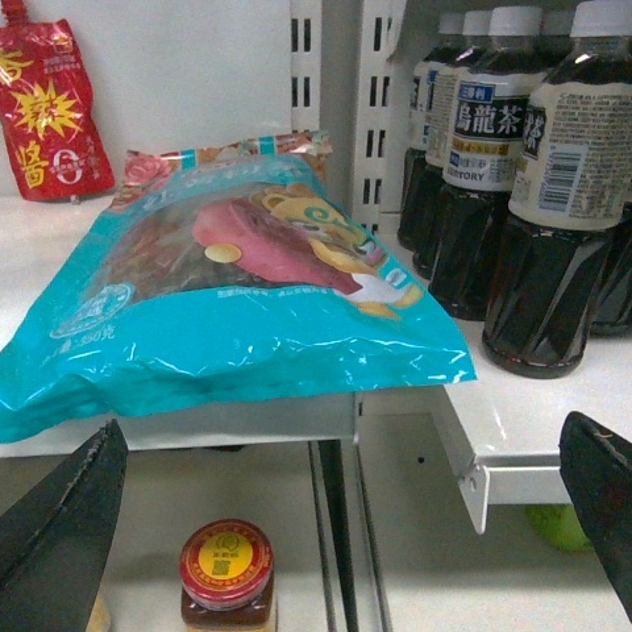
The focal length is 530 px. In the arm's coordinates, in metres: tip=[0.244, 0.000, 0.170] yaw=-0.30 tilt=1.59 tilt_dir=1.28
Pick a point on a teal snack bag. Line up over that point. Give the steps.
Teal snack bag: at (229, 303)
Going straight down, the gripper lands at: (330, 611)
Offset right in the image ≈ -0.036 m
Offset up in the image ≈ 0.137 m
Image right, in the arm's axes = (cos(yaw), sin(yaw)) = (cos(-0.30), sin(-0.30)) = (0.955, -0.296)
Image up, in the arm's axes = (-sin(yaw), cos(yaw)) = (0.296, 0.955)
Move = offset right · image right + offset up · image up = -0.036 · (0.955, -0.296) + 0.137 · (0.296, 0.955) = (0.006, 0.141) m
Goal = tip + move = (0.244, 0.000) + (0.006, 0.141) = (0.250, 0.141) m
Length of the move = √(0.006² + 0.141²) = 0.141 m
Already lined up (within 0.02 m)? 0.141 ≥ 0.02, so no
